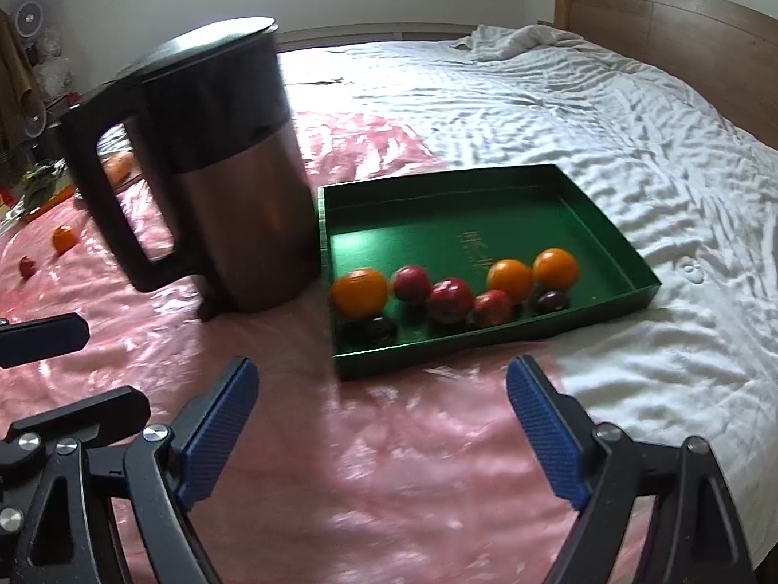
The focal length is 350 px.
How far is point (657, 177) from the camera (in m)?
0.414
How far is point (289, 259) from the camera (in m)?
0.303
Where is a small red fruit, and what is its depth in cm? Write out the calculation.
Position in the image: (412, 280)
Edge pixels: (411, 265), (411, 304)
Apparent size = 304 - 265 = 39 px
Real size ≈ 3.2 cm
Distance from the camera = focal length · real size / apparent size = 350 · 3.2 / 39 = 28.7 cm
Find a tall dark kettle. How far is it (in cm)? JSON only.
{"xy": [202, 107], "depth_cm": 18.4}
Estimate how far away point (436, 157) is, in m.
0.468
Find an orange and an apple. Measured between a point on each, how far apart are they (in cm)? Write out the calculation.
Orange: pixel (361, 290), depth ≈ 26.4 cm
Apple: pixel (450, 304), depth ≈ 26.7 cm
Difference across the image ≈ 6.9 cm
Depth difference = 26.7 - 26.4 = 0.3 cm
Distance = √(difference across the image² + depth difference²) = √(6.9² + 0.3²) = 6.9 cm
